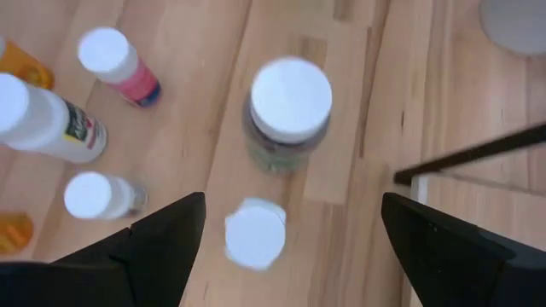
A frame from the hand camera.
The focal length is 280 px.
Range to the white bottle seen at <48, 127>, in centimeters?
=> 20.1 cm
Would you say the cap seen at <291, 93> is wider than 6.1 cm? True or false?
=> false
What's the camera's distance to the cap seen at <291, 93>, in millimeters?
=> 166 mm
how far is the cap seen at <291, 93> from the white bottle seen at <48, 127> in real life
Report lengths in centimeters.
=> 18.1 cm
